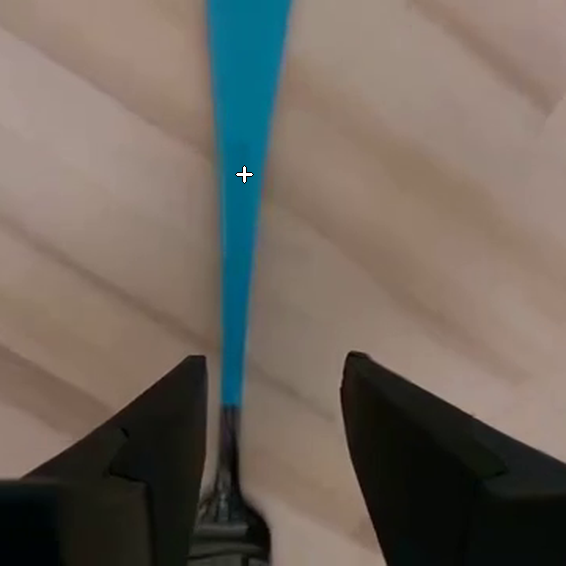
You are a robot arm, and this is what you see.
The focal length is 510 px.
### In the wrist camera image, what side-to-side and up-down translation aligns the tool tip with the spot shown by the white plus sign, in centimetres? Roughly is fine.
1 centimetre left, 4 centimetres up

